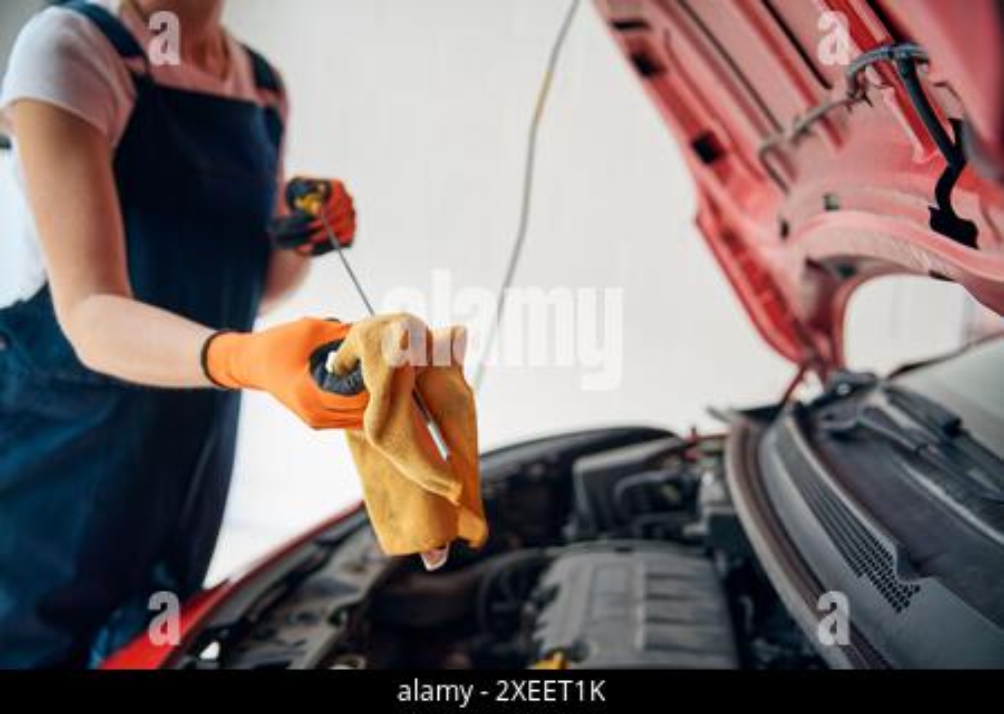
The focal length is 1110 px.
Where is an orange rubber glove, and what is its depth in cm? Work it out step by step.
Position in the image: (286, 369)
Endpoints: (208, 340), (367, 402)
Apparent span = sqrt((367 - 208)^2 + (402 - 340)^2) = 171 px
True span: about 14.7 cm
Distance = focal length * true span / apparent span = 1110 * 14.7 / 171 = 95.4 cm
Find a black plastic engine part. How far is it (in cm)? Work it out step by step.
Position in the image: (634, 610)
Endpoints: (532, 599), (730, 621)
Apparent span = sqrt((730 - 532)^2 + (621 - 599)^2) = 199 px
True span: about 24.8 cm
Distance = focal length * true span / apparent span = 1110 * 24.8 / 199 = 138.3 cm
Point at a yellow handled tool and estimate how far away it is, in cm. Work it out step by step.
Position in the image: (315, 208)
Endpoints: (300, 179), (447, 458)
Apparent span = sqrt((447 - 300)^2 + (458 - 179)^2) = 315 px
True span: about 36.8 cm
Distance = focal length * true span / apparent span = 1110 * 36.8 / 315 = 129.7 cm
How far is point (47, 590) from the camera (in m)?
1.385
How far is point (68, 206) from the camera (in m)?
1.121
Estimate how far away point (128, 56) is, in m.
1.232
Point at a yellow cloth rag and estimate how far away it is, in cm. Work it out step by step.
Position in the image: (407, 442)
Endpoints: (393, 315), (438, 565)
Apparent span = sqrt((438 - 393)^2 + (565 - 315)^2) = 254 px
True span: about 21.8 cm
Distance = focal length * true span / apparent span = 1110 * 21.8 / 254 = 95.3 cm
